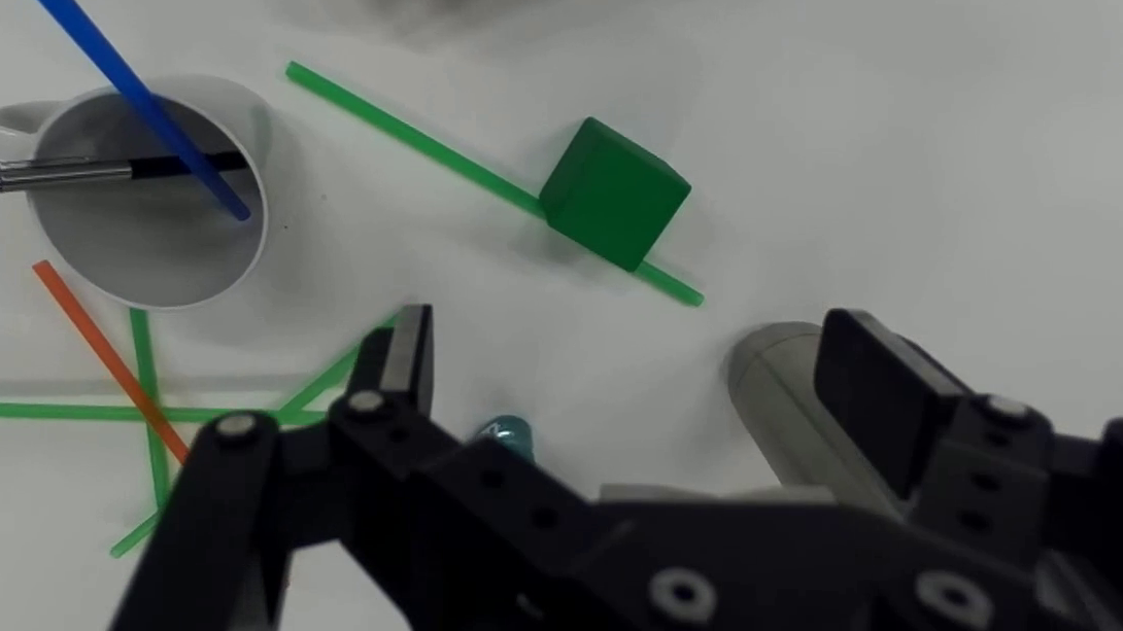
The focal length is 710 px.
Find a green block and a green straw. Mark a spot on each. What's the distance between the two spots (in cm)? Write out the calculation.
Green block: pixel (613, 191), depth ~ 32.2 cm
Green straw: pixel (302, 76), depth ~ 34.7 cm
Difference across the image ~ 16.0 cm
Depth difference = 34.7 - 32.2 = 2.5 cm
Distance = sqrt(difference across the image**2 + depth difference**2) = sqrt(16.0**2 + 2.5**2) = 16.2 cm
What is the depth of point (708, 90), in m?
0.356
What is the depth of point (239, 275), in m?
0.288
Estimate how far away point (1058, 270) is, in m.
0.393
